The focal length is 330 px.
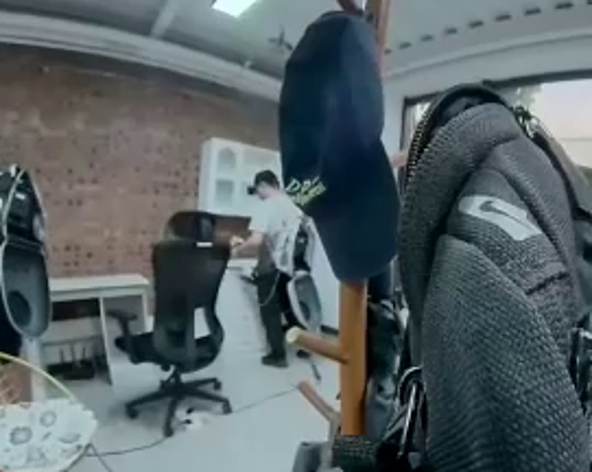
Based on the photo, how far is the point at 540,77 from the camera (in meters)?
2.12

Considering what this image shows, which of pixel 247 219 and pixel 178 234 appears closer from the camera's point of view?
pixel 178 234

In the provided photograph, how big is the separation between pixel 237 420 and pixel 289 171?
6.341 feet

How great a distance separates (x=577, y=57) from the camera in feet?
5.73

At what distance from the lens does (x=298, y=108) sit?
34.8cm

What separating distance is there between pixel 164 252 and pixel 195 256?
17.4 cm

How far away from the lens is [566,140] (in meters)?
1.94

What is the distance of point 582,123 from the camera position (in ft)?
6.00

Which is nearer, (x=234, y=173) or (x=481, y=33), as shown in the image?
(x=481, y=33)

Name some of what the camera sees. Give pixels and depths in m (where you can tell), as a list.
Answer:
- grey mesh shoulder strap (494,370)
- dark blue cap (333,143): 0.298 m

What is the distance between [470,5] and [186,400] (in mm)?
3335

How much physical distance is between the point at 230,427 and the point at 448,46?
3208 millimetres

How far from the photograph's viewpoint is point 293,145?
1.168ft

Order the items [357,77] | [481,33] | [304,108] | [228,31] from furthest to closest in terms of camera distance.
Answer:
1. [228,31]
2. [481,33]
3. [304,108]
4. [357,77]

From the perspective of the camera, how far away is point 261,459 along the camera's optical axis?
4.888 ft

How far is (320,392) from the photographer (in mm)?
2216

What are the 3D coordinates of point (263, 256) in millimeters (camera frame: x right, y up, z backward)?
(-270, -167, -2891)

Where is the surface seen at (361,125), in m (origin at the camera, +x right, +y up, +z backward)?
(0.052, 0.097, -0.289)
